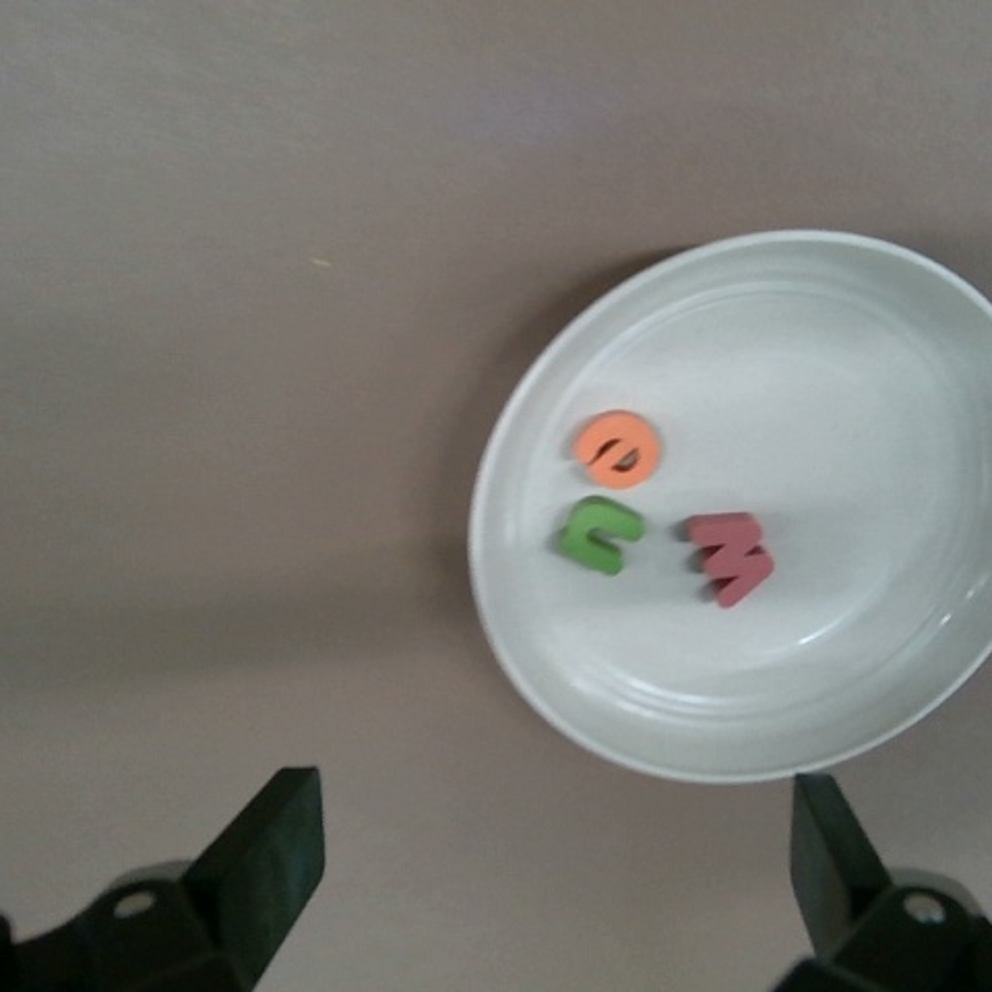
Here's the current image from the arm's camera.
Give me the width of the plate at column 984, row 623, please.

about 19.7 centimeters

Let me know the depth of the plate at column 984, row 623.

about 29.2 centimeters

